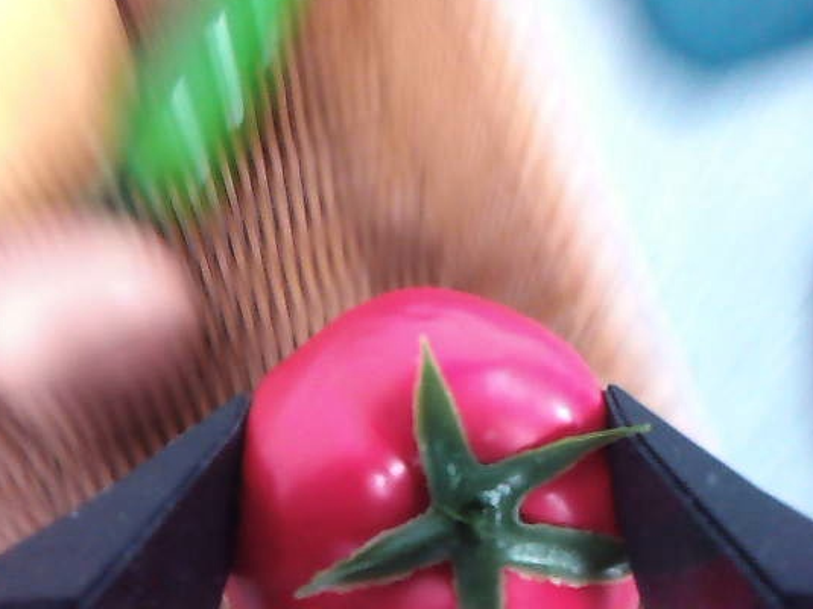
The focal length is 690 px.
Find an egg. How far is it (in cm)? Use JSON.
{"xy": [70, 312], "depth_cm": 17.7}
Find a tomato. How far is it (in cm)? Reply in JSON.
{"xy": [336, 465], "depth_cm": 10.6}
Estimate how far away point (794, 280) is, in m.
0.253
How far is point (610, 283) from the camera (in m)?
0.190
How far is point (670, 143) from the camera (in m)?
0.259
